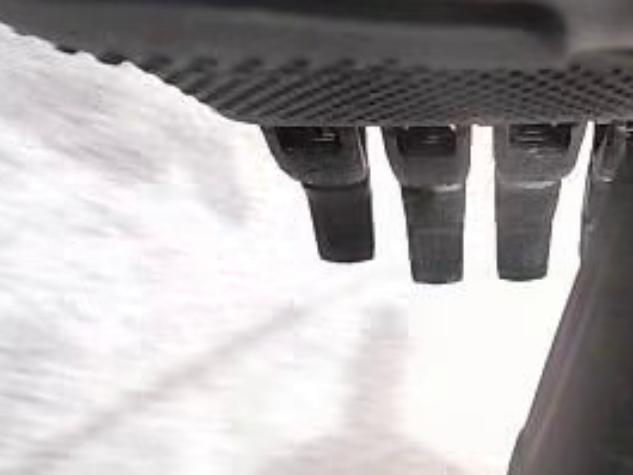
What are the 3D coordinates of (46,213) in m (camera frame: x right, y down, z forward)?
(-0.160, -0.011, 0.499)

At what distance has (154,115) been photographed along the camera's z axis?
0.548m

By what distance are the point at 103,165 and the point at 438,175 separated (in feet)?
1.324

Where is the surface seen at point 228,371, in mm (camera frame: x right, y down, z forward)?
(-56, 89, 491)

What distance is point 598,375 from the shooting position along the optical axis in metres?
0.059

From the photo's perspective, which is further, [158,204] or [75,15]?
[158,204]

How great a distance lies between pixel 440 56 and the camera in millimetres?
64

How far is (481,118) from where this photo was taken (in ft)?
0.301

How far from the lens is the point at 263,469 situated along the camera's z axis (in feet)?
1.544

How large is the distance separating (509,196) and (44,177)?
16.15 inches

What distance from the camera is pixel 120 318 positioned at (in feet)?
1.592

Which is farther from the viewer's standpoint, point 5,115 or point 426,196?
point 5,115

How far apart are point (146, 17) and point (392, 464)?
0.467 m

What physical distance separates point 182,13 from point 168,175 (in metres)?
0.476

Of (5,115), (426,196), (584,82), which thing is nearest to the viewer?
(584,82)

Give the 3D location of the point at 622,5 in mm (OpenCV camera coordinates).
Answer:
(23, -18, 54)

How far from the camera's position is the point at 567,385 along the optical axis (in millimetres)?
64

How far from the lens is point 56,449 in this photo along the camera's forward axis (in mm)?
446

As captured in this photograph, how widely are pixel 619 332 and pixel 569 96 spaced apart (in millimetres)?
36

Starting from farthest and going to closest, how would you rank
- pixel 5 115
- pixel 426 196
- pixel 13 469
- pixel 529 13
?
1. pixel 5 115
2. pixel 13 469
3. pixel 426 196
4. pixel 529 13

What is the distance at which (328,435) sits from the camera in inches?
19.35

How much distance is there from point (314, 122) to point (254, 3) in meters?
0.040
